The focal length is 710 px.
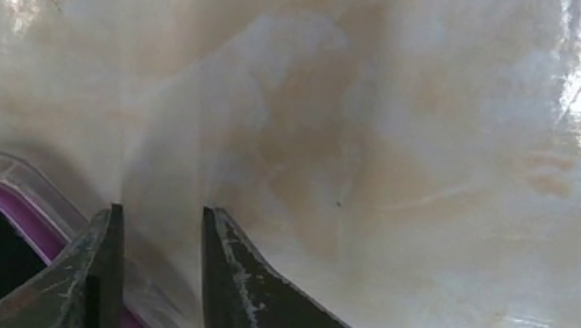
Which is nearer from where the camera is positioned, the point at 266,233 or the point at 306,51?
the point at 306,51

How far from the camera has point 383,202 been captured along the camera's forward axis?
14.3 cm

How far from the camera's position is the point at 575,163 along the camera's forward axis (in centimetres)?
13.3

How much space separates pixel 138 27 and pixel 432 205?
6.6 centimetres

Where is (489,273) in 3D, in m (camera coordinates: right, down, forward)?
(0.038, 0.021, 0.147)

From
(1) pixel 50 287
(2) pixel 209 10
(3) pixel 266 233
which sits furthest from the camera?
(3) pixel 266 233

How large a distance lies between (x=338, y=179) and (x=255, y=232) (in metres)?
0.022

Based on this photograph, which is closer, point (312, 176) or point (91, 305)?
point (91, 305)

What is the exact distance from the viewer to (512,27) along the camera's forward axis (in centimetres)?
12.4

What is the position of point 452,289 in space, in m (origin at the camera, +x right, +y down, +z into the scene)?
(0.031, 0.025, 0.150)

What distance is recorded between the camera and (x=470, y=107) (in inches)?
5.17

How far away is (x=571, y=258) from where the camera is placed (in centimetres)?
14.3

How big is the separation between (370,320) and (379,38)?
63 mm

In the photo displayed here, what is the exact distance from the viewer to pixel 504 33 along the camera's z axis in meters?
0.124

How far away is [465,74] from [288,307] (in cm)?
5.7

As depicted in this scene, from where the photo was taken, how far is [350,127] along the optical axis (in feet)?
0.448

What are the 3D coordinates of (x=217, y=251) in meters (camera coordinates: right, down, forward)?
(-0.013, 0.016, 0.127)

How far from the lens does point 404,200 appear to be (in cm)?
14.2

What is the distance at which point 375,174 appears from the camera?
14.0 cm

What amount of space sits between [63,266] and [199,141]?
0.046 m

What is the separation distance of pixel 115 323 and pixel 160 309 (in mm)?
24

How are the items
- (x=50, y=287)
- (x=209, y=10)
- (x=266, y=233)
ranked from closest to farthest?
(x=50, y=287) < (x=209, y=10) < (x=266, y=233)

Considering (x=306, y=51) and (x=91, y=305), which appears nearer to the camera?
(x=91, y=305)
